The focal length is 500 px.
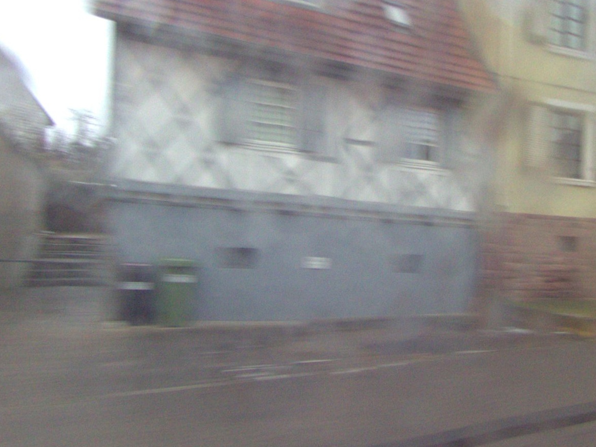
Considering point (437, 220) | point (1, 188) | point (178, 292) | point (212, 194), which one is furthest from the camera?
point (1, 188)

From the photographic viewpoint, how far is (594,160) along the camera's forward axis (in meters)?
11.2

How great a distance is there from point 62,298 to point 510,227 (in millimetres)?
9116

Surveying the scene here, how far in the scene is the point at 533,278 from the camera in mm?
10643

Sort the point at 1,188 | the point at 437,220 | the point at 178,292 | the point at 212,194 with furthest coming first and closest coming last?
the point at 1,188 > the point at 437,220 > the point at 212,194 > the point at 178,292

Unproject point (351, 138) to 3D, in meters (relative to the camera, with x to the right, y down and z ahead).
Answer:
(1.03, -1.53, 9.53)

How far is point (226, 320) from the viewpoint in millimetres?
8680

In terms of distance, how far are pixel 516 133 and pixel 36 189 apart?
13.3 meters

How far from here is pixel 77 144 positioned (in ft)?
77.7

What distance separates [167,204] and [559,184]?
8386mm

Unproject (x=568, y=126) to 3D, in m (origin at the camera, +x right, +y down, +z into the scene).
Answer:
(6.40, -2.22, 11.64)

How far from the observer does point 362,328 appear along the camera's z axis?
314 inches

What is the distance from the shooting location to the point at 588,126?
11.2 meters

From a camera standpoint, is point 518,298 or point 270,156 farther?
point 518,298

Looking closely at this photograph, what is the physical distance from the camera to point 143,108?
8428 mm

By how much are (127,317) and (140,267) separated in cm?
78

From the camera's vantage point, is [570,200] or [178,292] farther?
[570,200]

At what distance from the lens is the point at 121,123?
8.31 meters

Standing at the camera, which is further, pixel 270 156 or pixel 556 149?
pixel 556 149

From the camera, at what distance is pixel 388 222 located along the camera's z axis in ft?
32.4

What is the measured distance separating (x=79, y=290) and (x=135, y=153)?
424 centimetres

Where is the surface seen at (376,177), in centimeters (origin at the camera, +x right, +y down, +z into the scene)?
(152, -85, 968)

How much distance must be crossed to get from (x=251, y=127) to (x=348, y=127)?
1.81 metres
